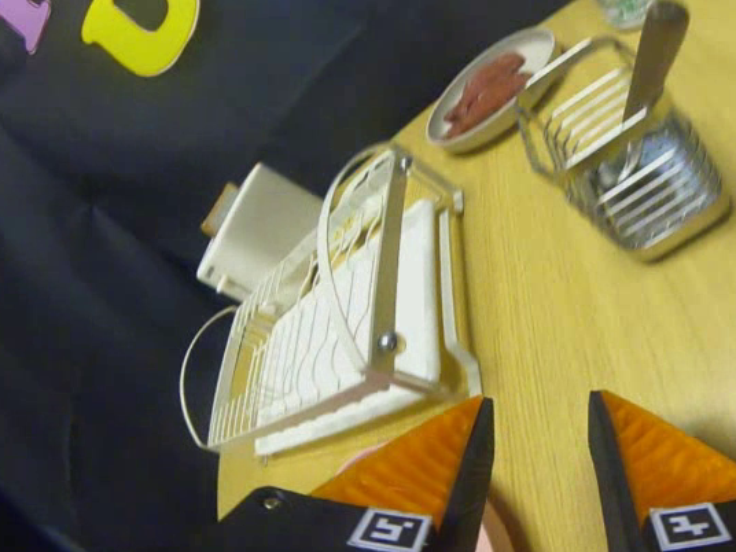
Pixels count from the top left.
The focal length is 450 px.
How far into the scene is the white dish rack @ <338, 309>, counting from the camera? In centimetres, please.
26.0 centimetres
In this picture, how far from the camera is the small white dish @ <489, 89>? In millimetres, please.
474 millimetres
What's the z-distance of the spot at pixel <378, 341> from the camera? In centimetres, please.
25.3 centimetres
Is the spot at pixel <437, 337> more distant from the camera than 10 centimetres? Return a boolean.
true
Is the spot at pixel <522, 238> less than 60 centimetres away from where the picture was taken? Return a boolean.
true
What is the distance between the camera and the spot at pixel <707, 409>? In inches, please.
5.9 inches
